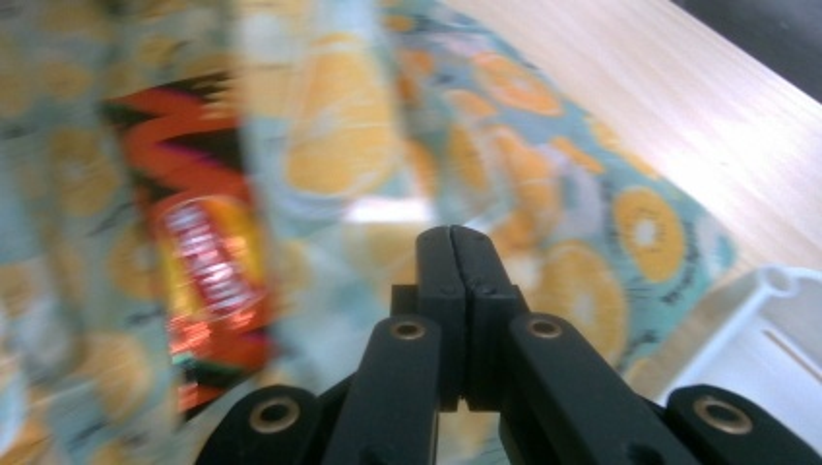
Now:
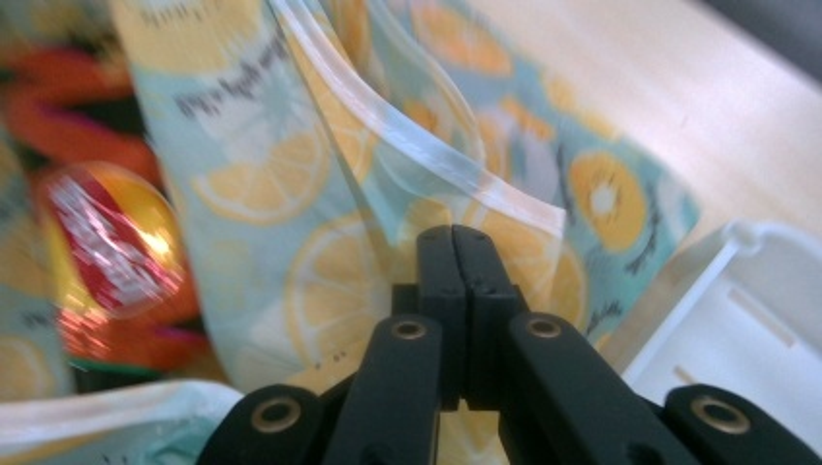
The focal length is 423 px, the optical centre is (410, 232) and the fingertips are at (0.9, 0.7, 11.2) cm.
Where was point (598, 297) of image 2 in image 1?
[635, 325]
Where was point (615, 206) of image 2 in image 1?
[655, 240]
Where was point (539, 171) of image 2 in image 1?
[587, 203]
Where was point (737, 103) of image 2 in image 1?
[775, 147]
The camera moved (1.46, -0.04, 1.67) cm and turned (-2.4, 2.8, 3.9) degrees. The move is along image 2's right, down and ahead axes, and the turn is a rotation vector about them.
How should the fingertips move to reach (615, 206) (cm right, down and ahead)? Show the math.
Same point in image 1: (655, 240)
Lens distortion: small
With the camera's turn undone = (655, 240) rotated by (2.4, -2.8, -3.9) degrees = (628, 207)
Disparity in x = 628 − 615 = 13 px
Pixels from centre = 628 − 410 = 218 px
Depth = (focal length × move right − pixels from centre × move ahead) / disparity = (423 × 1.46 − 218 × 1.67) / 13 = (617.58 − 364.06) / 13 = 253.52 / 13 = 19.5 cm
Right of the camera = (x − centre x) × depth / focal length = (615 − 410) × 19.5 / 423 = 9.5 cm
Down from the camera = (y − centre y) × depth / focal length = (206 − 232) × 19.5 / 423 = -1.2 cm
From the fingertips = (right, down, depth) − fingertips = (9.5, -1.2, 19.5) − (0.9, 0.7, 11.2) = (8.6, -1.9, 8.3) cm
Would closing now pinch that exact spot? no
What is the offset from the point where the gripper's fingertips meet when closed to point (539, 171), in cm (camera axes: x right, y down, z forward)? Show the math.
Same point in image 1: (587, 203)
Lens distortion: small
With the camera's turn undone = (587, 203) rotated by (2.4, -2.8, -3.9) degrees = (561, 175)
Disparity in x = 561 − 539 = 22 px
Pixels from centre = 561 − 410 = 151 px
Depth = (focal length × move right − pixels from centre × move ahead) / disparity = (423 × 1.46 − 151 × 1.67) / 22 = (617.58 − 252.17) / 22 = 365.41 / 22 = 16.6 cm
Right of the camera = (x − centre x) × depth / focal length = (539 − 410) × 16.6 / 423 = 5.1 cm
Down from the camera = (y − centre y) × depth / focal length = (171 − 232) × 16.6 / 423 = -2.4 cm
From the fingertips = (right, down, depth) − fingertips = (5.1, -2.4, 16.6) − (0.9, 0.7, 11.2) = (4.2, -3.1, 5.4) cm
Would closing now pinch that exact spot? no
